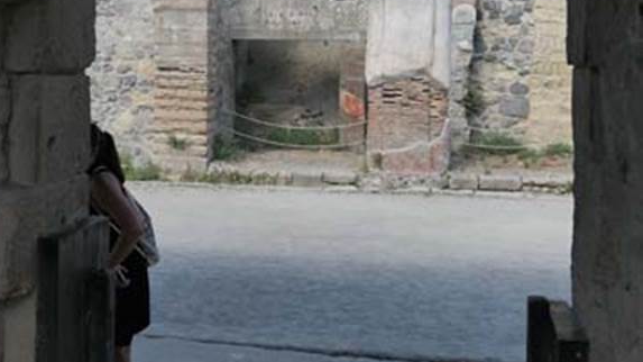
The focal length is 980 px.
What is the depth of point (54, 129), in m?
2.69
